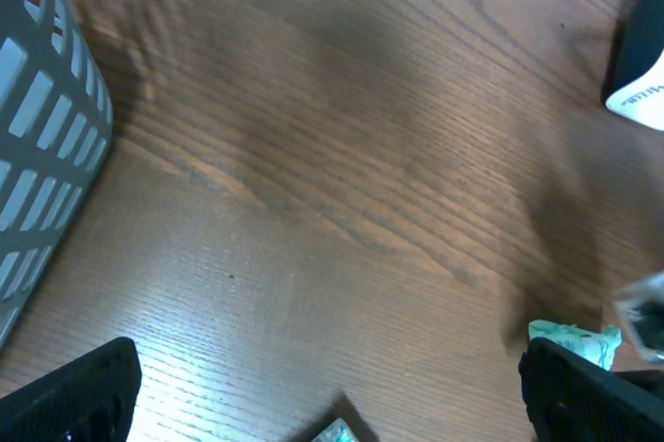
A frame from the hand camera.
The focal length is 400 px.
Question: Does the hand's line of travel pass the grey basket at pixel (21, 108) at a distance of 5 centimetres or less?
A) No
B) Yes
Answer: A) No

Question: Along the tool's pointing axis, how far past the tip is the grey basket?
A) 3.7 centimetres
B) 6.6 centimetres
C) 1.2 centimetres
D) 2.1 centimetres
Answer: B) 6.6 centimetres

